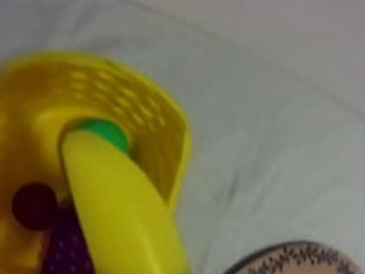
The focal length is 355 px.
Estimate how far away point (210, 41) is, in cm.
46.4
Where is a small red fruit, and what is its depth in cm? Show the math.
Location: (32, 203)
Edge pixels: (27, 227), (42, 184)
Span in the image = √((42 − 27)² + (227 − 184)²) = 46 px
True span ≈ 4.9 cm
Depth = focal length × true span / span in the image = 355 × 4.9 / 46 = 37.8 cm
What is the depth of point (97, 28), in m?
0.440
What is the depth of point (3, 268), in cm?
32.3
